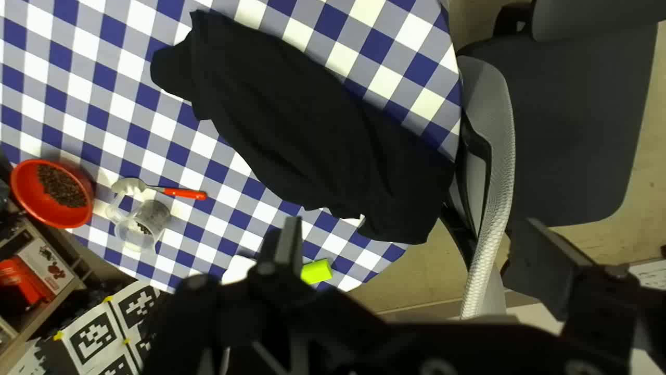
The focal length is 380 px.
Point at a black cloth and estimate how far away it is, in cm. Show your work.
Location: (329, 152)
Opposite edges: (180, 42), (431, 227)
Apparent size = √((431 − 180)² + (227 − 42)²) = 312 px
True size ≈ 53.3 cm
Depth = focal length × true size ÷ apparent size = 380 × 53.3 ÷ 312 = 64.9 cm
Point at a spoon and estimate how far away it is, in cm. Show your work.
Location: (126, 185)
Opposite edges: (113, 184), (201, 191)
Apparent size = √((201 − 113)² + (191 − 184)²) = 88 px
True size ≈ 17.6 cm
Depth = focal length × true size ÷ apparent size = 380 × 17.6 ÷ 88 = 76.0 cm
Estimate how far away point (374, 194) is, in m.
0.668
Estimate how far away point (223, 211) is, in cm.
79.5
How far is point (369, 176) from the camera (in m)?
0.660
